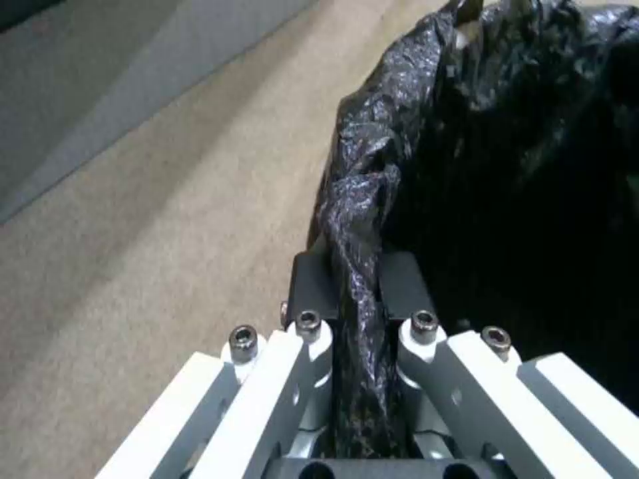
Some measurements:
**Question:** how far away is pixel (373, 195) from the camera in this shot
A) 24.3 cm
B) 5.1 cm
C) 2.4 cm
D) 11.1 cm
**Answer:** D

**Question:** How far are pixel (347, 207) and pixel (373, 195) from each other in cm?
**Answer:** 1.0 cm

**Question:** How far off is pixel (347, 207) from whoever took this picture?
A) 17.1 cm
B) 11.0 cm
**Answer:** B

